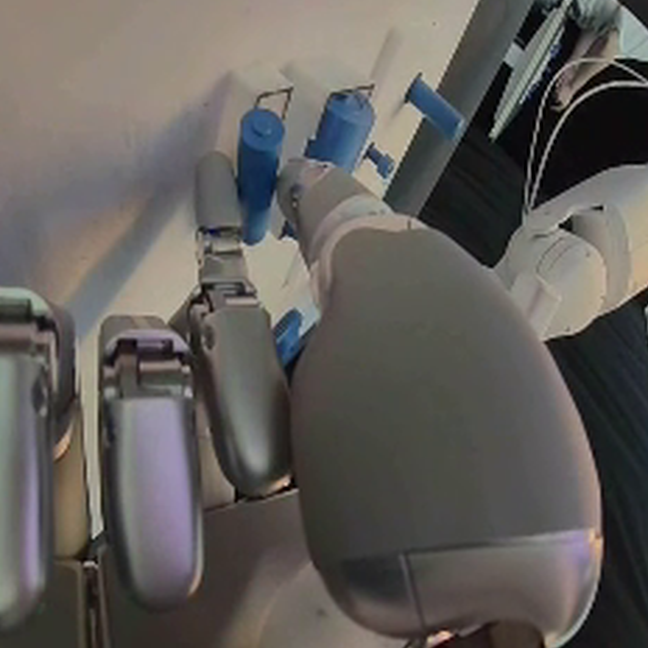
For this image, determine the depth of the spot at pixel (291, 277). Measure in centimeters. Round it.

29 centimeters

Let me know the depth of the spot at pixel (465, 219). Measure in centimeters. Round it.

166 centimeters

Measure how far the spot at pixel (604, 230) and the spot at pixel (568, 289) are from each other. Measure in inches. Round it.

3 inches

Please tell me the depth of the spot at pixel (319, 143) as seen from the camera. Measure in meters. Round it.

0.15 meters

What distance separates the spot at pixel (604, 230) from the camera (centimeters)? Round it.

32 centimeters

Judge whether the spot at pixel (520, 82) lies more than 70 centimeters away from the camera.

Yes

